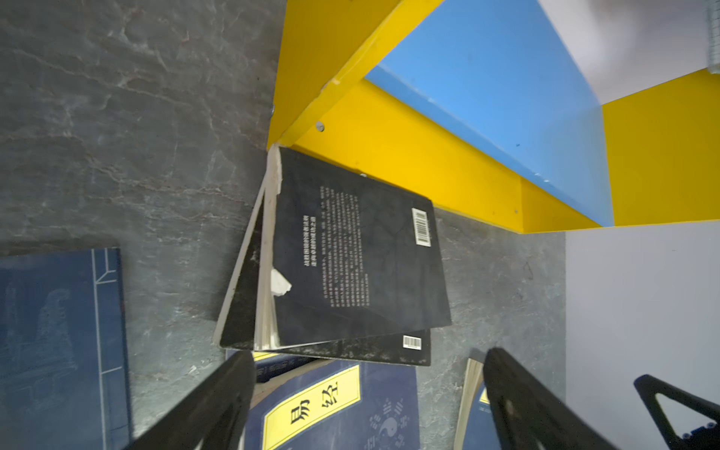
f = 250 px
Prompt: Which word, right or left, makes 'the navy book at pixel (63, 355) is not to the ___ of the gripper' false from the camera's view?
Response: left

Prompt: If the navy book swapped spots with whatever lies at the centre of the frame, would the centre item head right or left?
Response: left

